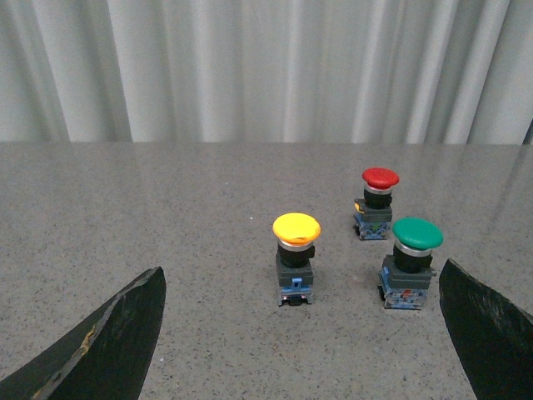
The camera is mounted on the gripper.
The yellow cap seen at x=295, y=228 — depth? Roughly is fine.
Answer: I'd say 27 centimetres.
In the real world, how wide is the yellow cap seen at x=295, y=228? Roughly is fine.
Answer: About 4 centimetres, judging by the image.
